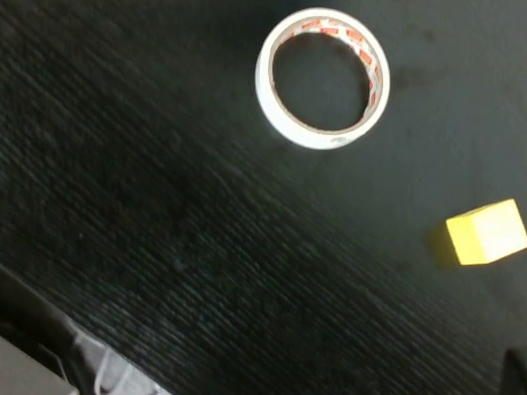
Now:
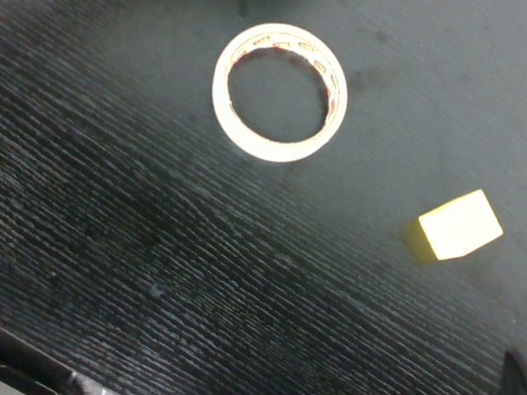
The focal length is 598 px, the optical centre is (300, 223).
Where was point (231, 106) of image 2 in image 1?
[273, 88]
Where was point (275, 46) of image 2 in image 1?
[323, 31]
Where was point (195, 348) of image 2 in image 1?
[211, 326]
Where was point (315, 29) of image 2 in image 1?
[365, 19]
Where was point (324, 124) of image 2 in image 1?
[362, 116]
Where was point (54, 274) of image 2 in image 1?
[81, 236]
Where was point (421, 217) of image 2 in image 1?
[448, 221]
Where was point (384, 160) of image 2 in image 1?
[418, 159]
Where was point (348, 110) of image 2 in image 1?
[388, 105]
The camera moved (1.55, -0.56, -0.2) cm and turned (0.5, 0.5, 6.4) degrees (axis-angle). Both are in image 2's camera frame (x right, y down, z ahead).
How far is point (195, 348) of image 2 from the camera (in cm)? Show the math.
In image 1: (211, 326)
Lens distortion: small
Without the rotation = (211, 326) rotated by (-0.5, -0.5, -6.4) degrees = (218, 341)
Shift in x = 218 - 195 = 23 px
Pixels from centre = 218 - 300 = -82 px
Depth = (focal length × move right - pixels from centre × move ahead) / shift = (598 × 1.55 - (-82) × (-0.2)) / 23 = (926.9 - 16.4) / 23 = 910.5 / 23 = 39.6 cm
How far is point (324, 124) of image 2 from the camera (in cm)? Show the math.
In image 1: (362, 116)
Lens distortion: small
Without the rotation = (362, 116) rotated by (-0.5, -0.5, -6.4) degrees = (345, 116)
Shift in x = 345 - 324 = 21 px
Pixels from centre = 345 - 300 = 45 px
Depth = (focal length × move right - pixels from centre × move ahead) / shift = (598 × 1.55 - 45 × (-0.2)) / 21 = (926.9 - (-9)) / 21 = 935.9 / 21 = 44.6 cm
